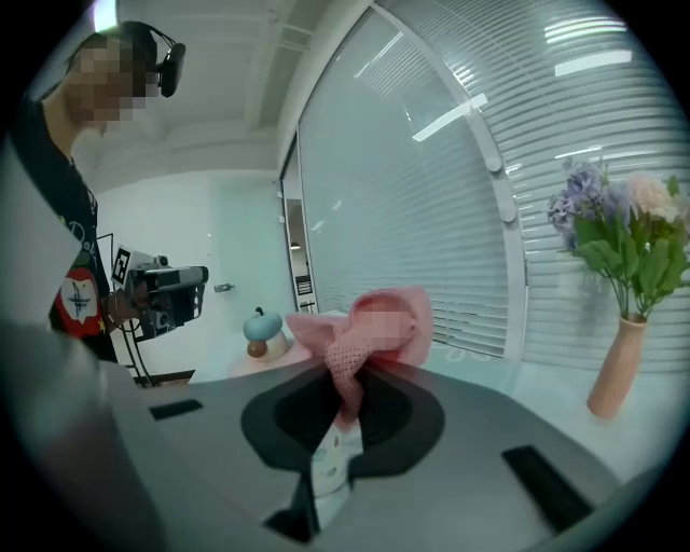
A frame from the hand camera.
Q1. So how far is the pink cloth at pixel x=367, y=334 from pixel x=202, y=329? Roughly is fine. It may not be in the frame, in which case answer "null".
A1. About 227 centimeters

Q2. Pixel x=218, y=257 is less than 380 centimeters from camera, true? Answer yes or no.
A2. Yes

